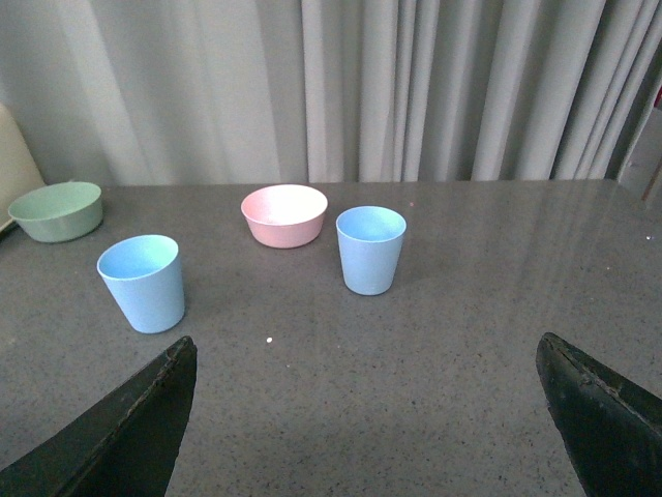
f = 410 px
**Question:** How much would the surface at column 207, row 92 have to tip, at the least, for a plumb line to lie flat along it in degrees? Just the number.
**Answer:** 5

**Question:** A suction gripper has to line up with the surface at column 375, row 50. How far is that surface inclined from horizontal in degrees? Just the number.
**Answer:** 85

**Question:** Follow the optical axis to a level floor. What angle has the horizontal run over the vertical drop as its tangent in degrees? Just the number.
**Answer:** 57

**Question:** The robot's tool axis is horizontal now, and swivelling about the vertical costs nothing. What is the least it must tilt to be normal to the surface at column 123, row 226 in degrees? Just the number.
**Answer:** 90

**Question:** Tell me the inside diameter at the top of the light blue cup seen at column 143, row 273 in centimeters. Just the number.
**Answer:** 6.7

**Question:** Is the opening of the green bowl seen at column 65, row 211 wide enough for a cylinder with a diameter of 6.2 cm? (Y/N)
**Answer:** Y

